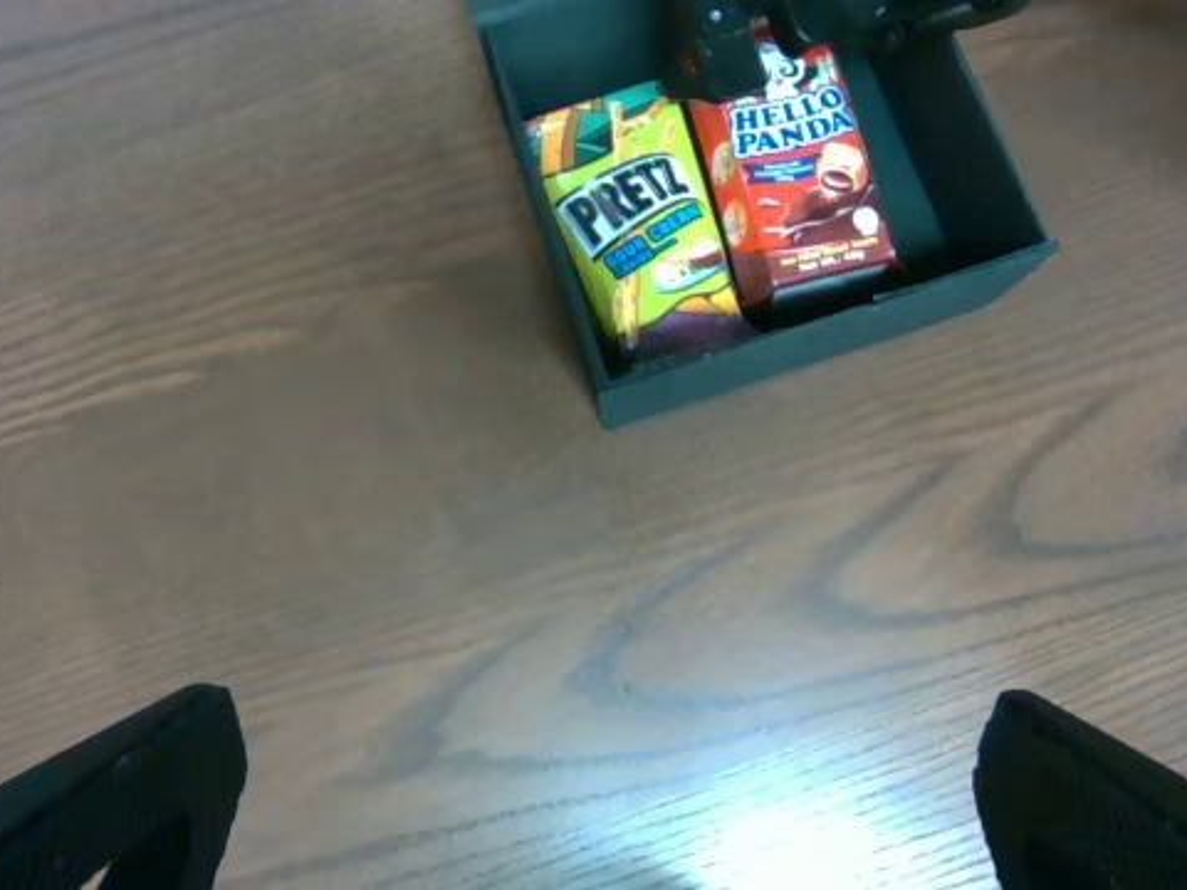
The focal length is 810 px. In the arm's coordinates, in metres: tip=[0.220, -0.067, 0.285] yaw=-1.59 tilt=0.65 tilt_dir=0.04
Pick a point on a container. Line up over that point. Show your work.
Container: pixel (621, 394)
Spot straight below the gripper: (624, 637)
Gap right in the picture ≈ -0.002 m
Gap up in the picture ≈ 0.102 m
Picture right, in the arm's axes = (cos(yaw), sin(yaw)) = (cos(-1.59), sin(-1.59)) = (-0.019, -1.000)
Picture up, in the arm's axes = (-sin(yaw), cos(yaw)) = (1.000, -0.019)
Move = gap right × picture right + gap up × picture up = -0.002 × (-0.019, -1.000) + 0.102 × (1.000, -0.019) = (0.102, 0.000) m
Goal = tip + move = (0.220, -0.067) + (0.102, 0.000) = (0.322, -0.067) m
Distance to move = √(0.102² + 0.000²) = 0.102 m
Lined up to begin with (within 0.02 m)? 0.102 ≥ 0.02, so no
